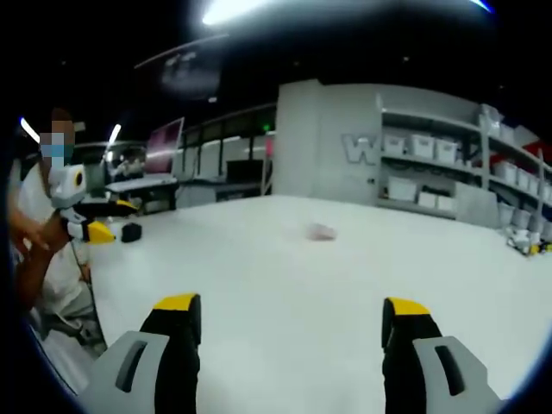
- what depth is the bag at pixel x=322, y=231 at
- 40.7 centimetres, roughly.
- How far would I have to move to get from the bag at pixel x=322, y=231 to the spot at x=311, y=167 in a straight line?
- ~198.3 centimetres
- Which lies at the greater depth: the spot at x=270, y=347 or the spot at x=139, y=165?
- That would be the spot at x=139, y=165.
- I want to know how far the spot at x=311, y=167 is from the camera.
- I'd say 226.7 centimetres.
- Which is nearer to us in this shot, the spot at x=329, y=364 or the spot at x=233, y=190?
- The spot at x=329, y=364, it seems.
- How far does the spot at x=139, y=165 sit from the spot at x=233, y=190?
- About 205.8 centimetres.
